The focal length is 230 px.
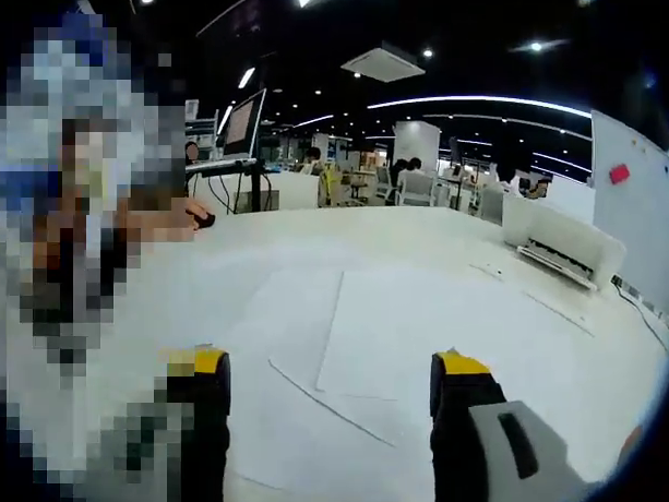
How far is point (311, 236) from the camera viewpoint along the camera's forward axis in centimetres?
44.1

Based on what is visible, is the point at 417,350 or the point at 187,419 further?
the point at 417,350

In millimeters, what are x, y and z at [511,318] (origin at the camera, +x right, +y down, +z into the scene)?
(225, 84, 218)

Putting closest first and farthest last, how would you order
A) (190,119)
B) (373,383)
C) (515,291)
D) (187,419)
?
(187,419), (373,383), (515,291), (190,119)

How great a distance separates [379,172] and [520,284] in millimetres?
3794

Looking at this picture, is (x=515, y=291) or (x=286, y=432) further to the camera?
(x=515, y=291)

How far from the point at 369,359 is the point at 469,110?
5940mm

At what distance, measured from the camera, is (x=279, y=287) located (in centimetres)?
26.2

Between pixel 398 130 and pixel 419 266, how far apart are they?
626.1 cm

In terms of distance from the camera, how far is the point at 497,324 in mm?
209

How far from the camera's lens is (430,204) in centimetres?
299.9

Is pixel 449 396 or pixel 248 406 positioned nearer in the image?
pixel 449 396

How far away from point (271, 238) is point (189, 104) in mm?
4708

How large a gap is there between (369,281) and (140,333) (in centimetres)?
27.6

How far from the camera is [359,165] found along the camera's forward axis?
199.83 inches

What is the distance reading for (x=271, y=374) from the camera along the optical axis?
14.7 centimetres

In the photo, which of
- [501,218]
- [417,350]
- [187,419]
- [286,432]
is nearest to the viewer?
[187,419]

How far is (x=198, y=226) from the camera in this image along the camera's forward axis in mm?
443

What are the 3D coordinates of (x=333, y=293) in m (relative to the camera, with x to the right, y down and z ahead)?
(-0.001, 0.049, 0.262)

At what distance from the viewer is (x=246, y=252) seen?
349 mm

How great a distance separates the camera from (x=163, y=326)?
0.552ft

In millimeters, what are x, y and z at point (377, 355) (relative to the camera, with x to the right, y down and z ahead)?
(36, 87, 175)

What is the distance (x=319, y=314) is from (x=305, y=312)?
14 mm
